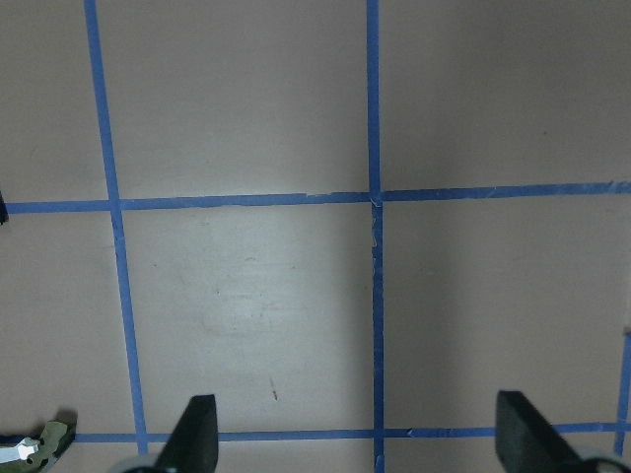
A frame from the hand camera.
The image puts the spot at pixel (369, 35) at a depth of 15.4 inches.
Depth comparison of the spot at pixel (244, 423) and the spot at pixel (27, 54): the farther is the spot at pixel (244, 423).
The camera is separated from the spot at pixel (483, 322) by 17.3 inches.
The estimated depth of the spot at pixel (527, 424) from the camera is 4.8 inches.
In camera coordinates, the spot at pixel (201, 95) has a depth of 15.9 inches.
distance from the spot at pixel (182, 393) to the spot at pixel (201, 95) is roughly 11.4 inches
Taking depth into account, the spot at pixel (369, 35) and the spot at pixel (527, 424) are 13.8 inches apart.
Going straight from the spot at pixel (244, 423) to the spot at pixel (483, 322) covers 10.2 inches.
